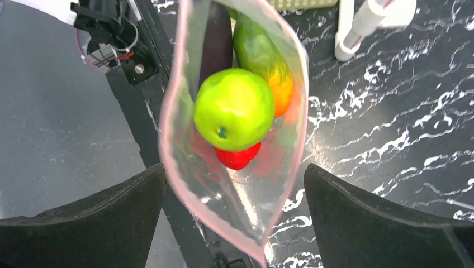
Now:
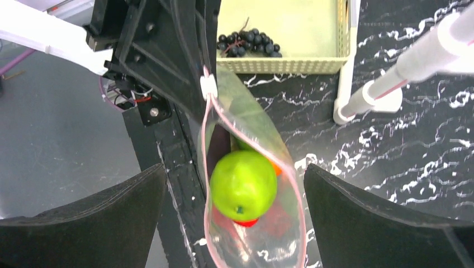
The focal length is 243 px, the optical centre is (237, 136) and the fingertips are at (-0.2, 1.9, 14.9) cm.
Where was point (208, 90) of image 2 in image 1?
out of view
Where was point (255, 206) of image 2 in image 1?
[240, 129]
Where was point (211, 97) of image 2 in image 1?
out of view
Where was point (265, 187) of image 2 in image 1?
[257, 108]
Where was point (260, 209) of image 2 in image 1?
[248, 135]
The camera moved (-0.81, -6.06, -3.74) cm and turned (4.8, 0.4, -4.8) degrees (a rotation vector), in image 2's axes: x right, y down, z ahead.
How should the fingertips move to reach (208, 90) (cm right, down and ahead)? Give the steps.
Same point in image 1: out of view, so can't triangulate
Depth by eye ≈ 16.9 cm
Right of the camera = (x - centre x) * depth / focal length = (208 - 237) * 16.9 / 243 = -2.0 cm
Down from the camera = (y - centre y) * depth / focal length = (90 - 136) * 16.9 / 243 = -3.2 cm
From the fingertips = (right, down, depth) - fingertips = (-2.0, -3.2, 16.9) - (-0.2, 1.9, 14.9) = (-1.8, -5.1, 2.0) cm
Between the fingers? no
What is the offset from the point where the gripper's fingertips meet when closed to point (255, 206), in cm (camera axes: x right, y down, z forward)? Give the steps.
Same point in image 1: (240, 129)
Lens distortion: small
Without the rotation = (240, 129) rotated by (-4.8, -0.4, 4.8) degrees = (238, 150)
Shift in y = 150 - 206 = -56 px
Pixels from centre = 150 - 136 = 14 px
Depth = (focal length * move down - pixels from centre * move ahead) / shift = (243 * (-6.06) - 14 * (-3.74)) / (-56) = (-1472.58 - (-52.36)) / (-56) = -1420.22 / (-56) = 25.4 cm
Right of the camera = (x - centre x) * depth / focal length = (255 - 237) * 25.4 / 243 = 1.9 cm
Down from the camera = (y - centre y) * depth / focal length = (206 - 136) * 25.4 / 243 = 7.3 cm
From the fingertips = (right, down, depth) - fingertips = (1.9, 7.3, 25.4) - (-0.2, 1.9, 14.9) = (2.1, 5.4, 10.5) cm
Between the fingers? no
